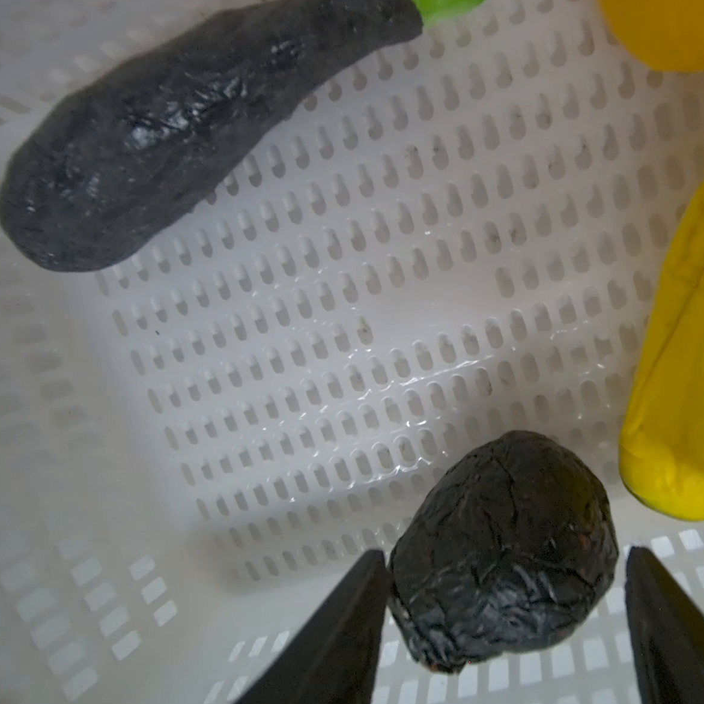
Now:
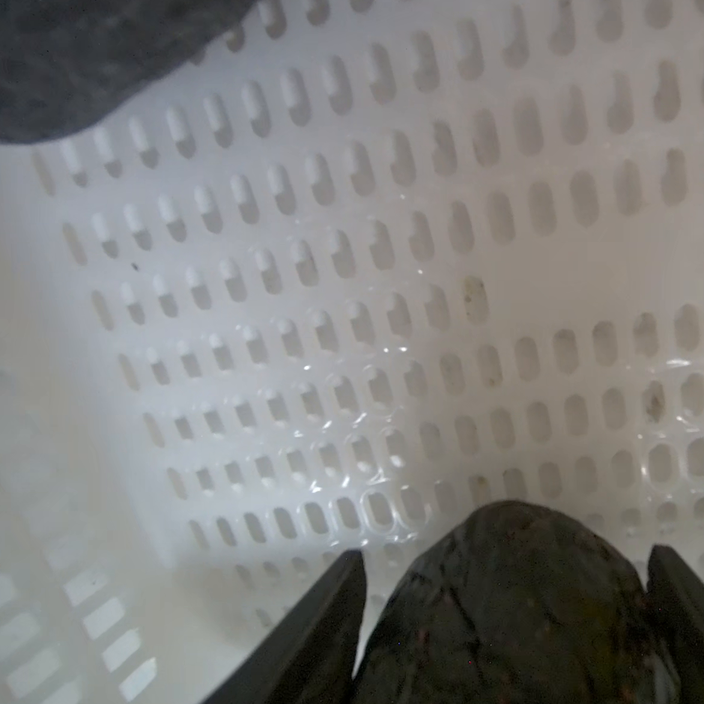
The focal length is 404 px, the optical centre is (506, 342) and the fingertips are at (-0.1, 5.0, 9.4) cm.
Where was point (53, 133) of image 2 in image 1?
[112, 262]
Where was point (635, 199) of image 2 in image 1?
[448, 261]
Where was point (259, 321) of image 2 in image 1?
[234, 358]
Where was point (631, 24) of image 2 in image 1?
[427, 168]
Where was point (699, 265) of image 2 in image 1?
[492, 295]
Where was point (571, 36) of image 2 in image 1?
[395, 177]
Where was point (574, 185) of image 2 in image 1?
[411, 257]
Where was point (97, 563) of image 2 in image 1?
[136, 530]
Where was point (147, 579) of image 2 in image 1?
[170, 543]
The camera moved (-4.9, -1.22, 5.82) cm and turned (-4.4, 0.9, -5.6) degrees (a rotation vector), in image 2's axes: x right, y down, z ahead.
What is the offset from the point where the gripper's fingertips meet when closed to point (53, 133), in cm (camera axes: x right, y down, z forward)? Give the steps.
In image 1: (112, 262)
Lens distortion: small
Corrected for the turn = (112, 262) rotated by (4.4, -0.9, 5.6) degrees = (102, 187)
Disparity in y = 187 − 133 = 54 px
Pixels from centre = 187 − 342 = -155 px
Depth = (focal length × move down − pixels from centre × move ahead) / disparity = (404 × (-1.22) − (-155) × 5.82) / 54 = (-492.88 − (-902.1)) / 54 = 409.22 / 54 = 7.6 cm
Right of the camera ≈ -8.6 cm
Down from the camera ≈ -3.7 cm
From the fingertips = (right, down, depth) − fingertips = (-8.6, -3.7, 7.6) − (-0.1, 5.0, 9.4) = (-8.5, -8.7, -1.8) cm
Between the fingers? no
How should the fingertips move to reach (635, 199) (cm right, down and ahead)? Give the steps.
In image 1: (448, 261)
Lens distortion: small
Corrected for the turn = (448, 261) rotated by (4.4, -0.9, 5.6) degrees = (450, 222)
Disparity in x = 450 − 635 = -185 px
Pixels from centre = 450 − 506 = -56 px
Depth = (focal length × move right − pixels from centre × move ahead) / disparity = (404 × (-4.9) − (-56) × 5.82) / (-185) = (-1979.6 − (-325.92)) / (-185) = -1653.68 / (-185) = 8.9 cm
Right of the camera ≈ 2.8 cm
Down from the camera ≈ -3.0 cm
From the fingertips = (right, down, depth) − fingertips = (2.8, -3.0, 8.9) − (-0.1, 5.0, 9.4) = (2.9, -8.0, -0.5) cm
Between the fingers? no
